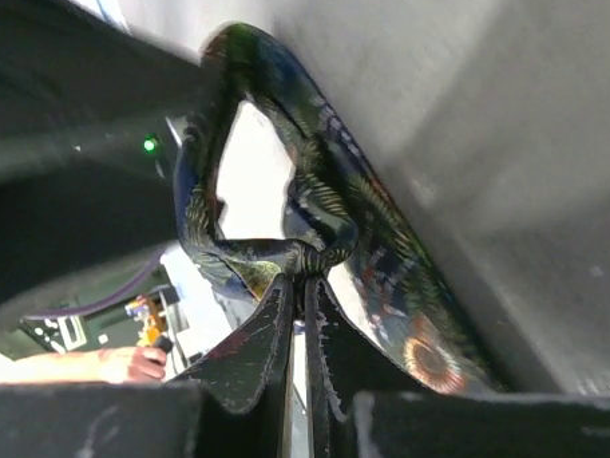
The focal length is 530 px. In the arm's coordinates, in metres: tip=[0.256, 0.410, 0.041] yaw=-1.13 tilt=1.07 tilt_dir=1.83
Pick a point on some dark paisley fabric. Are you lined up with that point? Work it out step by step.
Dark paisley fabric: pixel (340, 217)
Where the gripper would land if lowered vertically: (354, 261)
Error right in the image ≈ -0.002 m
Error up in the image ≈ 0.017 m
Image right, in the arm's axes = (cos(yaw), sin(yaw)) = (cos(-1.13), sin(-1.13)) = (0.427, -0.904)
Image up, in the arm's axes = (-sin(yaw), cos(yaw)) = (0.904, 0.427)
Move = error right · image right + error up · image up = -0.002 · (0.427, -0.904) + 0.017 · (0.904, 0.427) = (0.015, 0.009) m
New position = tip + move = (0.256, 0.410) + (0.015, 0.009) = (0.271, 0.419) m
Length of the move = √(0.015² + 0.009²) = 0.017 m
Lined up (within 0.02 m)? 0.017 < 0.02, so yes
